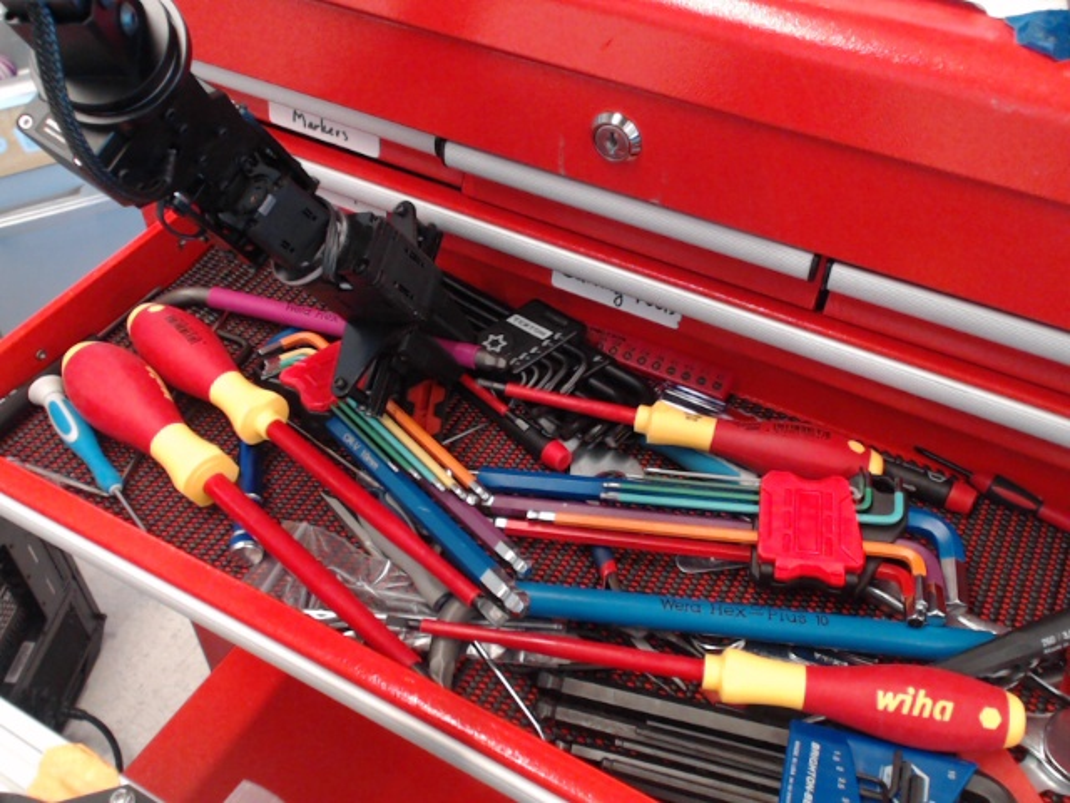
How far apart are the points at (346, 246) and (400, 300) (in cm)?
3.2
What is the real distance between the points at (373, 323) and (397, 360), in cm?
2.0
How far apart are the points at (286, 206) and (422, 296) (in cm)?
6.3
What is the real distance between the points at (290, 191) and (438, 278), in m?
0.068
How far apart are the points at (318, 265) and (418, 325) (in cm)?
4.6
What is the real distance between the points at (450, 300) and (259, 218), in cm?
8.3
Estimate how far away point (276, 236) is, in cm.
38.7
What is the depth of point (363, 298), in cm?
40.8
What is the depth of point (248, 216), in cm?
40.4
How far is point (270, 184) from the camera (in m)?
0.408
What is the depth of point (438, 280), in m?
0.419
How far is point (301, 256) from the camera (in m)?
0.397
